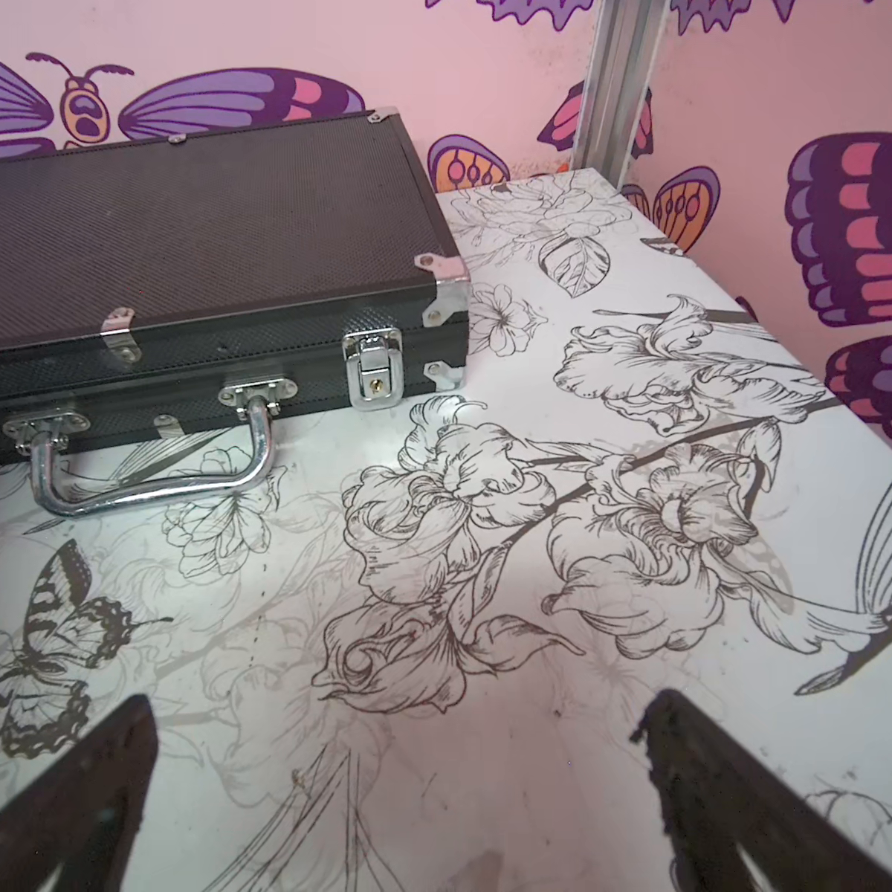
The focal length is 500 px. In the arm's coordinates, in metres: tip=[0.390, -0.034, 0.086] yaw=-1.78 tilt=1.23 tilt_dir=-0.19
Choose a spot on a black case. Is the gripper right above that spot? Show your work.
Black case: at (131, 256)
Going straight down, the gripper lands at: (418, 807)
Offset right in the image ~ -0.132 m
Offset up in the image ~ 0.195 m
Image right, in the arm's axes = (cos(yaw), sin(yaw)) = (cos(-1.78), sin(-1.78)) = (-0.208, -0.978)
Image up, in the arm's axes = (-sin(yaw), cos(yaw)) = (0.978, -0.208)
Move = offset right * image right + offset up * image up = -0.132 * (-0.208, -0.978) + 0.195 * (0.978, -0.208) = (0.218, 0.089) m
Target = tip + move = (0.390, -0.034) + (0.218, 0.089) = (0.608, 0.055) m
Distance to move = sqrt(0.218**2 + 0.089**2) = 0.235 m
Lined up (within 0.02 m)? 0.235 >= 0.02, so no
